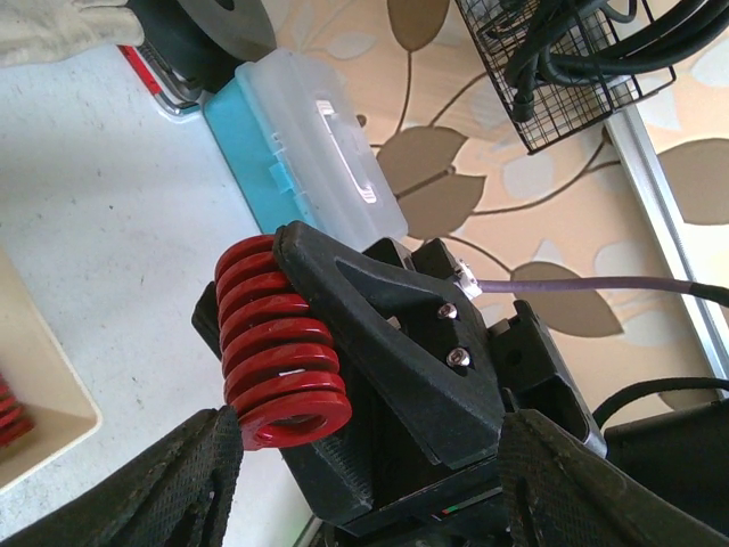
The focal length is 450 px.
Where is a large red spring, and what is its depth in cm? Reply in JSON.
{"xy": [285, 386], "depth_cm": 10.2}
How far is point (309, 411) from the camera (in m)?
0.10
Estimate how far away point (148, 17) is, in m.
0.46
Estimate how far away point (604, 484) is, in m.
0.06
